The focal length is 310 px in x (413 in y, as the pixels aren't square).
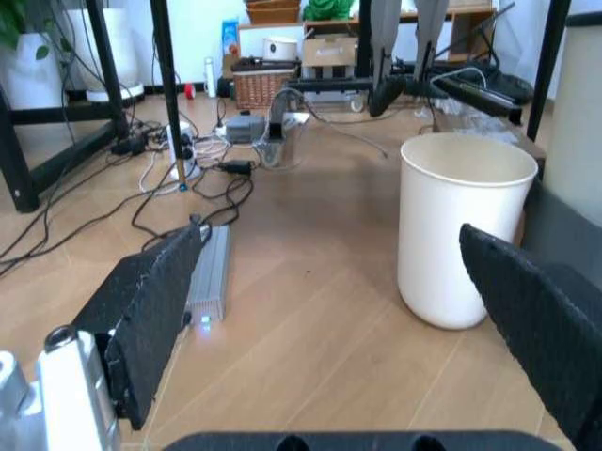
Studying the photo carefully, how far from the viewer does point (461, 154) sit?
0.644m

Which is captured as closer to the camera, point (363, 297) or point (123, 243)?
point (363, 297)

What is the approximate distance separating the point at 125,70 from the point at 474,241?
8.725 ft

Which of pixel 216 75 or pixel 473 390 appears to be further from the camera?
pixel 216 75

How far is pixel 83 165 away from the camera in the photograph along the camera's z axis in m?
1.401

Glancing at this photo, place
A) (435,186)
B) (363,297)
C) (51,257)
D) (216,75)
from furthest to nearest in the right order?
(216,75) > (51,257) > (363,297) > (435,186)

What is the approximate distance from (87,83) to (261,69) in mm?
1275

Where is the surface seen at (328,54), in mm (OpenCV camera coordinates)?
(192, -831, 1948)

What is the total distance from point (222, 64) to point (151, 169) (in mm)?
1454

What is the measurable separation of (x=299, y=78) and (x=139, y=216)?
4.575 ft

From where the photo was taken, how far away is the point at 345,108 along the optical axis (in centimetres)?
198.6

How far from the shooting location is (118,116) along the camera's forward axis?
1.638 m

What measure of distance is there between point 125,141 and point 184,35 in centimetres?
123.4

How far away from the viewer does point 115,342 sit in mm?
65

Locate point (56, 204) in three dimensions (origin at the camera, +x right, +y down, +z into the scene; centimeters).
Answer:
(-89.3, -6.2, 111.2)

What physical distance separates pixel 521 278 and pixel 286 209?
0.937m

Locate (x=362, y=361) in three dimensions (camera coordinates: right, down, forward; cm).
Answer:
(11.9, 18.8, 56.7)

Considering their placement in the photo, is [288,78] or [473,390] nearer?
[473,390]

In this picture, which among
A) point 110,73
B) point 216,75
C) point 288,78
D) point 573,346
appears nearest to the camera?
point 573,346

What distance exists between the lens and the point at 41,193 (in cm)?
118.8

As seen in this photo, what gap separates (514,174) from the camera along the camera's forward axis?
56.9 cm

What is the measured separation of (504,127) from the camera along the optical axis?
0.840 metres

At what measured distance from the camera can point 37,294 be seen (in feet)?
2.448
